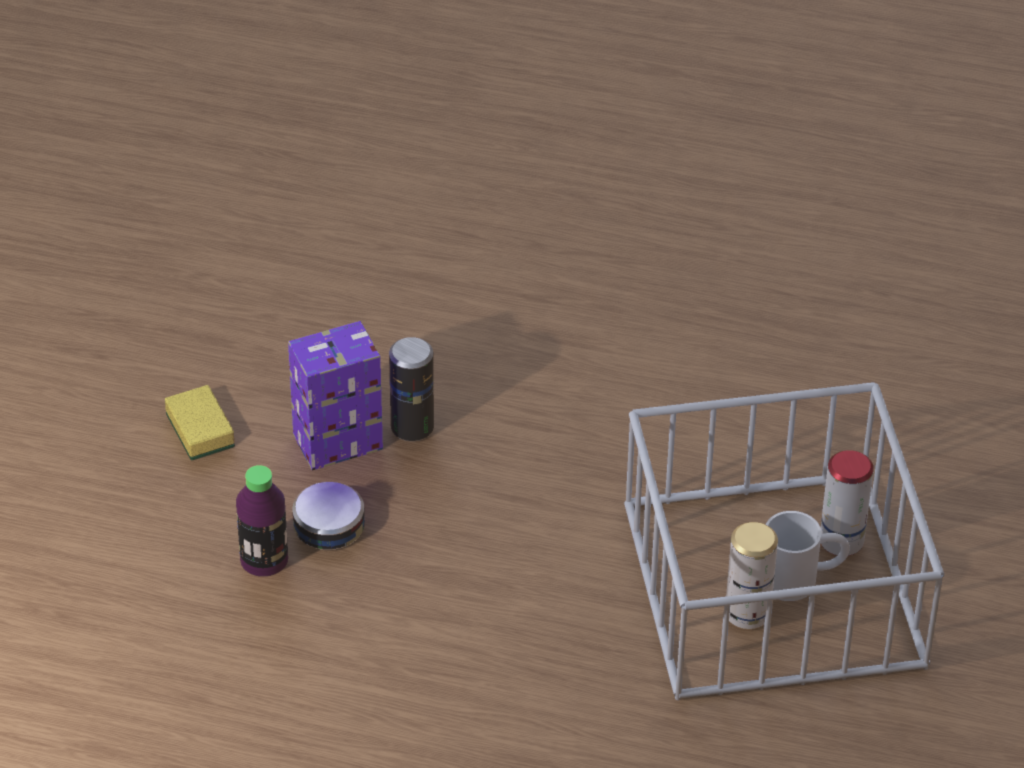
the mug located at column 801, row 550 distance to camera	3.70 meters
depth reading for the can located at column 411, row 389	3.86 meters
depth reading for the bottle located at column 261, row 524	3.71 meters
